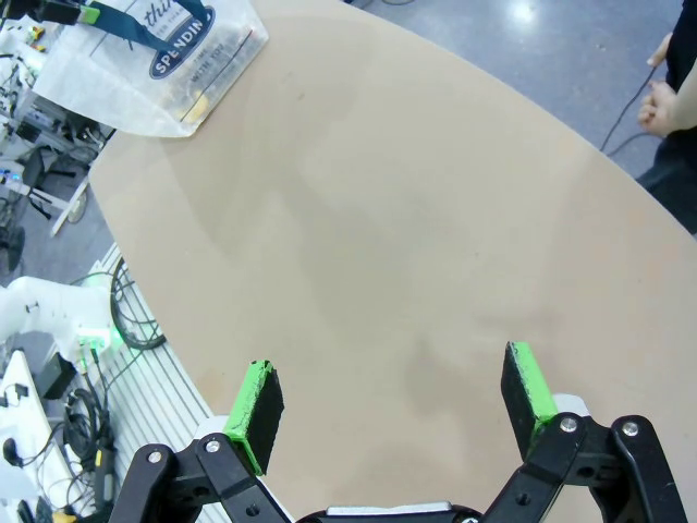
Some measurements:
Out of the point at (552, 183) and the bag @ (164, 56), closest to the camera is the point at (552, 183).
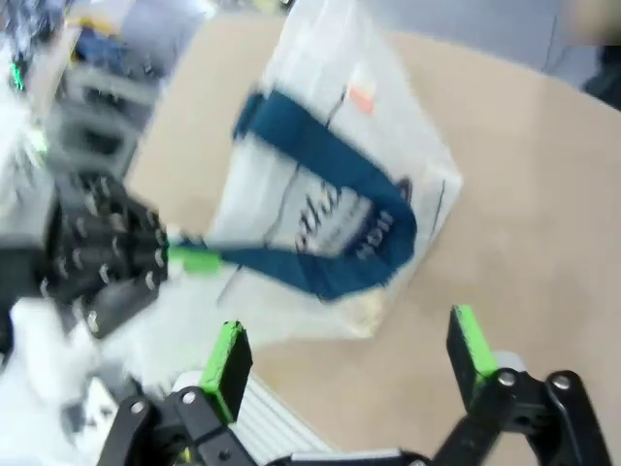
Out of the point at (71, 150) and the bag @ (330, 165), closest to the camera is the bag @ (330, 165).
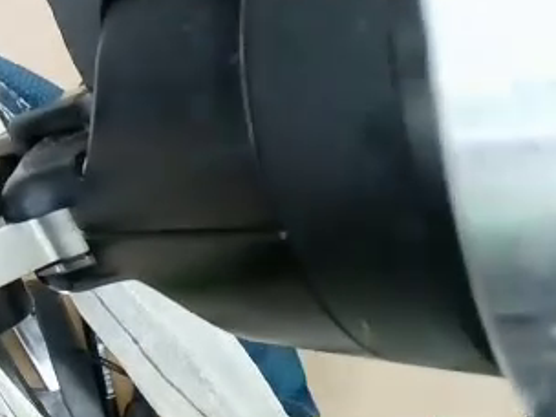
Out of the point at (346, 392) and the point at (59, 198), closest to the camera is the point at (59, 198).
